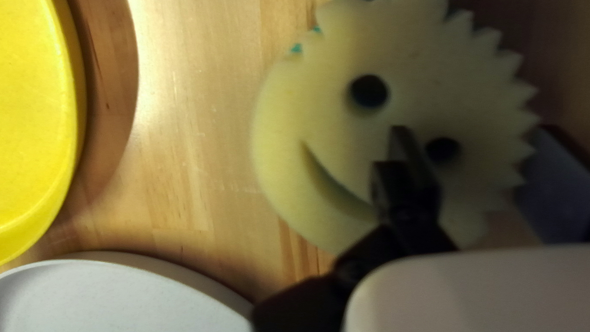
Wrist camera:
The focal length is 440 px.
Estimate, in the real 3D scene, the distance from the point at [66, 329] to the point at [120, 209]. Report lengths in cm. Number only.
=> 10.3
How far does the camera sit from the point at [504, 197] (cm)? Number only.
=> 16.2
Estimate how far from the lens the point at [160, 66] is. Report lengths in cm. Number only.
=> 19.9
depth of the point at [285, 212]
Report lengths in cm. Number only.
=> 17.4
